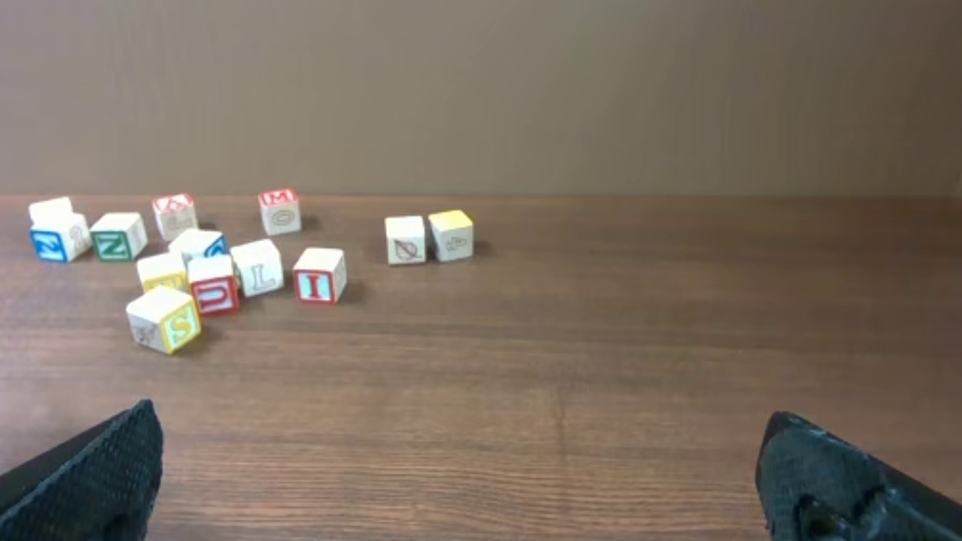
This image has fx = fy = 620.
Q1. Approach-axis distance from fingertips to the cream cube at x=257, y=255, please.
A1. 33.4 cm

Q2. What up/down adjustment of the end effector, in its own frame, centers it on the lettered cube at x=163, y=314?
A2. down by 15.0 cm

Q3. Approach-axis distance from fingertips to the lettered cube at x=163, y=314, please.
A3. 25.8 cm

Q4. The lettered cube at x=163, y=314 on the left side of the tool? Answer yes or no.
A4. yes

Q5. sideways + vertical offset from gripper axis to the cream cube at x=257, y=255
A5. left by 15.3 cm / down by 14.8 cm

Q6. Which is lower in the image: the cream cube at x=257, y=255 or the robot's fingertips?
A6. the robot's fingertips

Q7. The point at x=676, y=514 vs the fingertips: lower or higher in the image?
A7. lower

